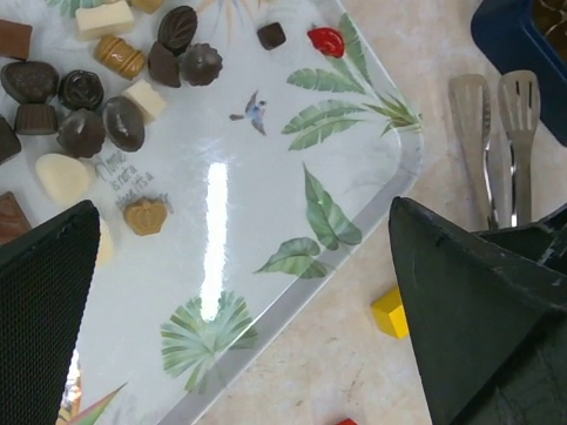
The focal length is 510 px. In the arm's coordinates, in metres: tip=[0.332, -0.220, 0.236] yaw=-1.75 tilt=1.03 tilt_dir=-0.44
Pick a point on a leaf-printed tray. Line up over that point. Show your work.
Leaf-printed tray: pixel (278, 156)
Where the gripper would land: (125, 206)
Gap right in the picture ≈ 0.114 m
Gap up in the picture ≈ 0.037 m
Picture right, in the arm's axes = (cos(yaw), sin(yaw)) = (cos(-1.75), sin(-1.75)) = (-0.178, -0.984)
Picture up, in the arm's axes = (-sin(yaw), cos(yaw)) = (0.984, -0.178)
Move = gap right * picture right + gap up * picture up = 0.114 * (-0.178, -0.984) + 0.037 * (0.984, -0.178) = (0.016, -0.119) m
Goal = tip + move = (0.332, -0.220) + (0.016, -0.119) = (0.348, -0.339) m
Distance to move = sqrt(0.016^2 + (-0.119)^2) = 0.120 m
Lined up to begin with (within 0.02 m)? 0.120 >= 0.02, so no
